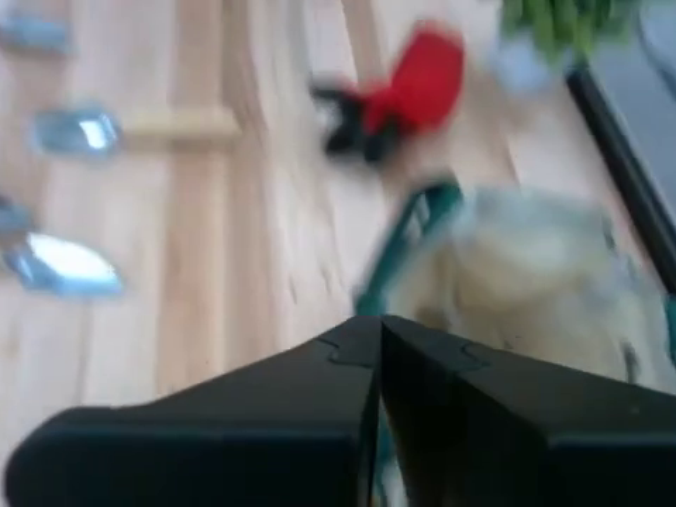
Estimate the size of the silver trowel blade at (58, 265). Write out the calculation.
True span ≈ 8.2 cm
Endpoints: (3, 255), (119, 278)
Span in the image = √((119 − 3)² + (278 − 255)²) = 118 px
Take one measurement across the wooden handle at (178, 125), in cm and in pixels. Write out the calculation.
True span ≈ 9.6 cm
Endpoints: (122, 127), (237, 123)
Span in the image = √((237 − 122)² + (127 − 123)²) = 115 px
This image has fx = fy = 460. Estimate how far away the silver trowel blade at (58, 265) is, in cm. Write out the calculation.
Distance from the camera = focal length × true span / span in the image = 460 × 8.2 / 118 = 32.0 cm
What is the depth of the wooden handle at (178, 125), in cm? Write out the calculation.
Distance from the camera = focal length × true span / span in the image = 460 × 9.6 / 115 = 38.4 cm
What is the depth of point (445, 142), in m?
0.424
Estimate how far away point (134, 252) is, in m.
0.334
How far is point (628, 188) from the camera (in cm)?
41.2
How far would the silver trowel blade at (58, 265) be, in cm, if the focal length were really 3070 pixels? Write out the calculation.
Distance from the camera = focal length × true span / span in the image = 3070 × 8.2 / 118 = 213.3 cm
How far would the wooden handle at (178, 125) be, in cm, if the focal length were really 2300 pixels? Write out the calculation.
Distance from the camera = focal length × true span / span in the image = 2300 × 9.6 / 115 = 192.0 cm
